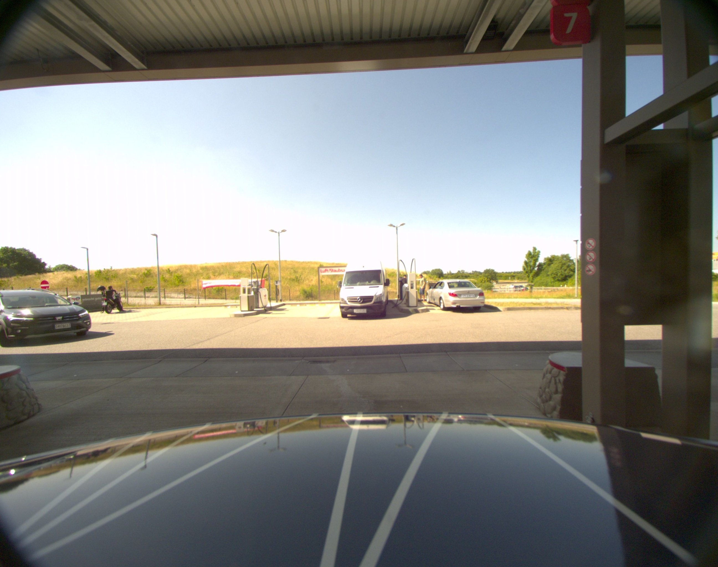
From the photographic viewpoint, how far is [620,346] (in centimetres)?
202

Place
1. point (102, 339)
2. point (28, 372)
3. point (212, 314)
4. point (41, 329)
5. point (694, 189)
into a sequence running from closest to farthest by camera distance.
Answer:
point (694, 189) → point (28, 372) → point (41, 329) → point (102, 339) → point (212, 314)

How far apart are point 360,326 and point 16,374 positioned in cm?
833

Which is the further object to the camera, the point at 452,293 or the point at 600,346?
the point at 452,293

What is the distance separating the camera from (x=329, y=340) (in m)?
7.44

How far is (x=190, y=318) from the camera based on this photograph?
42.0ft

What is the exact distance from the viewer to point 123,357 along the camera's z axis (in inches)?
240

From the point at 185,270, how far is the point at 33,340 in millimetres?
44259

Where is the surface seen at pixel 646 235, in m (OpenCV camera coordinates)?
(2.50, -0.45, 2.20)

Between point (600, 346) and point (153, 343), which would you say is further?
point (153, 343)

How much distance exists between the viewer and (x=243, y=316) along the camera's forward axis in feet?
38.9

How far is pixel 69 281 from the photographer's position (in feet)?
141

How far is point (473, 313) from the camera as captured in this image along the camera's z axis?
11.6m

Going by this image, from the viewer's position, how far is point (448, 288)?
12090mm

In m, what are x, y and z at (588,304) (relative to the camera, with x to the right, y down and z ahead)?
(1.98, 0.15, 2.18)

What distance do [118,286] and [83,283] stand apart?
25.6 feet

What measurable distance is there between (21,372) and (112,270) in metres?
55.4

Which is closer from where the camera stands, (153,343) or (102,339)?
(153,343)

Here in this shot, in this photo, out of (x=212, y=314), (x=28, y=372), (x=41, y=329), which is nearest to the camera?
(x=28, y=372)

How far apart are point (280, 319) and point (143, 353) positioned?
5.68 m

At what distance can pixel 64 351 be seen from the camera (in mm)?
6924

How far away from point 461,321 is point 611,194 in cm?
820

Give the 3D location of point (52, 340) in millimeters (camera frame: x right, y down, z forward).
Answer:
(-10362, 1838, 8493)
